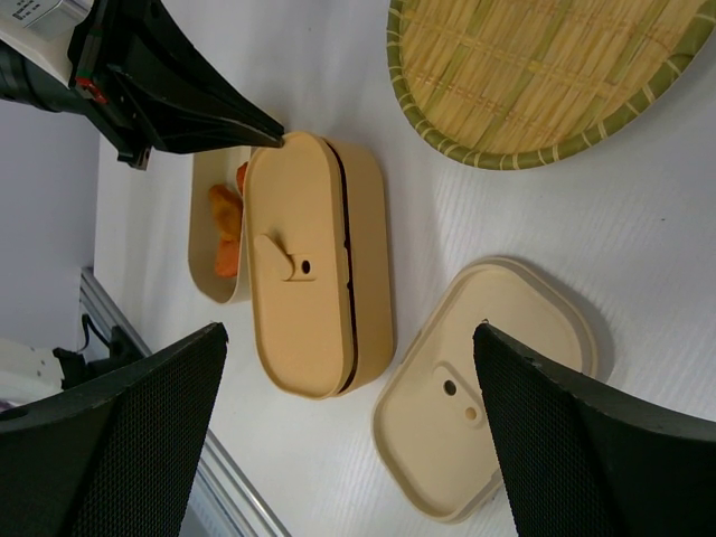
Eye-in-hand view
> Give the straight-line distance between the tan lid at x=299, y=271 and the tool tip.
18.2 centimeters
